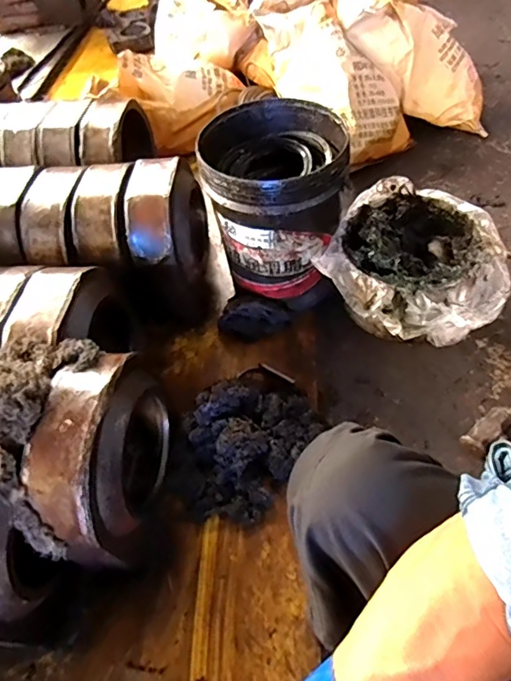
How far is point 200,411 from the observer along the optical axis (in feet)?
3.03

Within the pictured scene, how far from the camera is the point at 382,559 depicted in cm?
39.3

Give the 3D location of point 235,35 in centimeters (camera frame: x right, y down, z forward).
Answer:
(-6.9, -105.7, 161.6)

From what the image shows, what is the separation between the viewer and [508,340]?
1015 millimetres

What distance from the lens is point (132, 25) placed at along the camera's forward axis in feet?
7.06

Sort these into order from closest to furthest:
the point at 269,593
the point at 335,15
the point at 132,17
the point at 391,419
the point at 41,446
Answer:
the point at 41,446 → the point at 269,593 → the point at 391,419 → the point at 335,15 → the point at 132,17

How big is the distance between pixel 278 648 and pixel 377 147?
1.25m

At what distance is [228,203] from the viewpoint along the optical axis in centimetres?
89.1

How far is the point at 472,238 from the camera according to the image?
97.1 cm

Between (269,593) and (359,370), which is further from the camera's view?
(359,370)

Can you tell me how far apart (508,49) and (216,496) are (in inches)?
75.28

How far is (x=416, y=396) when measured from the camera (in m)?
0.97

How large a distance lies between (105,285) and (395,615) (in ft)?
2.47

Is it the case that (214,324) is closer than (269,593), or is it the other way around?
(269,593)

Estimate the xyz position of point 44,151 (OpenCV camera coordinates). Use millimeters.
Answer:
(-497, -449, 1153)

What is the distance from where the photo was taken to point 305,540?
1.352ft

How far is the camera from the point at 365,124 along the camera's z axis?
1323mm

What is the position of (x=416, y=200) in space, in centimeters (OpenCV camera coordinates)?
(35.9, -31.1, 104.4)

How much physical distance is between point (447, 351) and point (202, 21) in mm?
1396

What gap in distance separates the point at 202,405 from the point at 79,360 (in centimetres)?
26.4

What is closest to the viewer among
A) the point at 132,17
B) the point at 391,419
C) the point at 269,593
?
the point at 269,593

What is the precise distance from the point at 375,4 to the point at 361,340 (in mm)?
972
